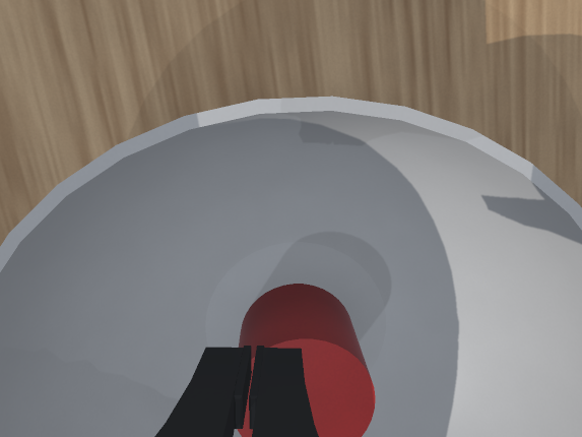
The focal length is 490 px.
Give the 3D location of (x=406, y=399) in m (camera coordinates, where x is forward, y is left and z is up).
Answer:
(0.199, -0.048, -0.075)

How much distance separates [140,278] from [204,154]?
6.0 centimetres

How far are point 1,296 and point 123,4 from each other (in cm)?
10.6

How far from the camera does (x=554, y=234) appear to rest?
0.128 m

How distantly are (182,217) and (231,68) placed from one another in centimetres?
5.6

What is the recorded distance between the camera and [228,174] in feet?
0.512

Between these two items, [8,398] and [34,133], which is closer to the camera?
[8,398]

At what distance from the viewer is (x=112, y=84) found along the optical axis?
0.176m

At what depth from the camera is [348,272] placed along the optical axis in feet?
0.631

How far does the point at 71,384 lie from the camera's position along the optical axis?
16.2cm

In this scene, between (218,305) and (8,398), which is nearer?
(8,398)

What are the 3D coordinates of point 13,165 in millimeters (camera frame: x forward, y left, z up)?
(181, 102, 20)

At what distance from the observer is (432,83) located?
180mm

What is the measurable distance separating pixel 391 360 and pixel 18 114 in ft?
0.562

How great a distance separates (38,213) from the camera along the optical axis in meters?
0.108

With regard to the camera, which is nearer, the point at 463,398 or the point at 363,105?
the point at 363,105

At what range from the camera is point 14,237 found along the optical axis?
0.109 m
